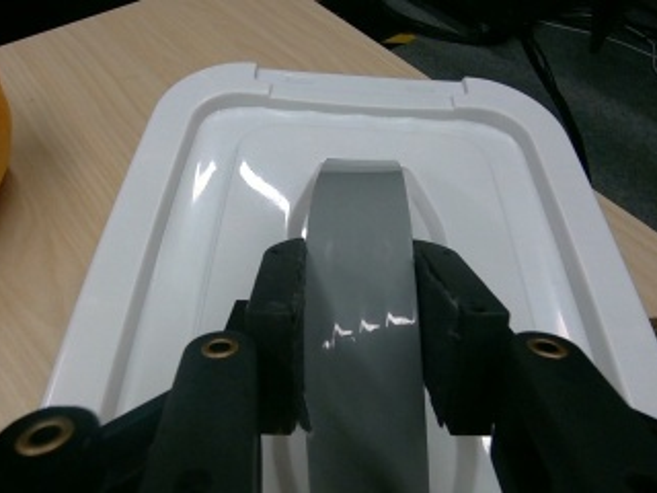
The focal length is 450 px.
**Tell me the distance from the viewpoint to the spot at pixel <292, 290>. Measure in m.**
The spot at pixel <292, 290> lies at roughly 0.08 meters from the camera.

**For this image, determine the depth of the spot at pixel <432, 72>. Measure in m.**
Relative to the camera, the spot at pixel <432, 72> sits at a depth of 1.50 meters.

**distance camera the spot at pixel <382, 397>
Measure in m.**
The spot at pixel <382, 397> has a depth from the camera of 0.09 meters.

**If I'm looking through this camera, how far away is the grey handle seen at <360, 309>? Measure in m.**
The grey handle seen at <360, 309> appears at a camera distance of 0.09 meters.

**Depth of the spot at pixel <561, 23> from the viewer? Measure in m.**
Measured from the camera, the spot at pixel <561, 23> is 1.73 meters away.

